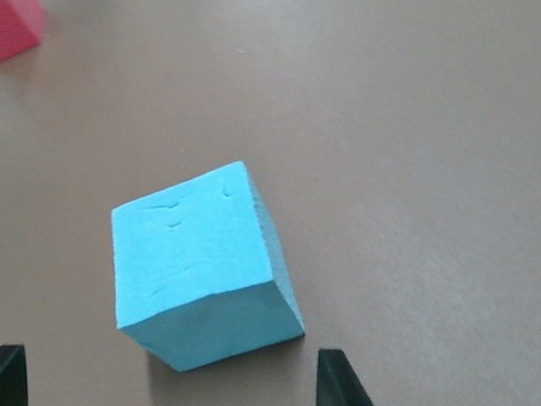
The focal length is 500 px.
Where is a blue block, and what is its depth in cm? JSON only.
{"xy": [203, 295], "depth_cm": 18.6}
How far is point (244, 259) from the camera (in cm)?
18.8
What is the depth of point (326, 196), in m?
0.260
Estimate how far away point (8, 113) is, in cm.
40.9
